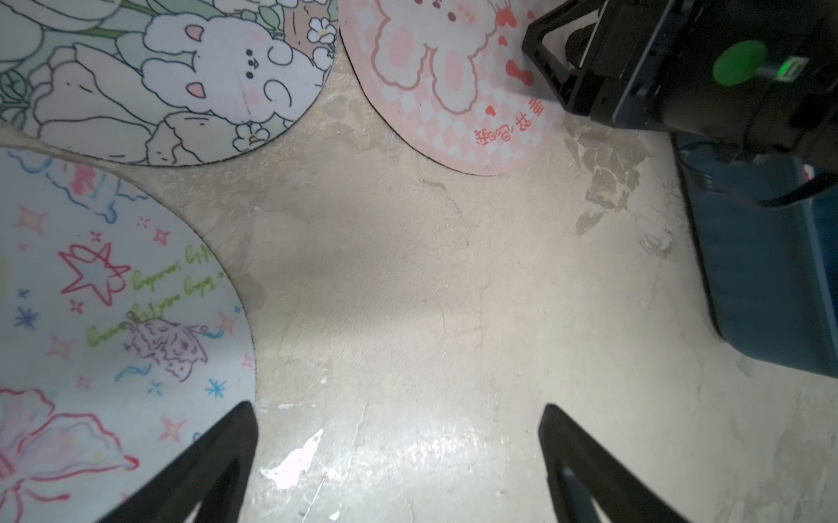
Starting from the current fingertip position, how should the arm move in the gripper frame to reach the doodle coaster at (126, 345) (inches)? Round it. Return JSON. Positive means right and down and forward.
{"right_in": -5, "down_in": 0, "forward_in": 1}

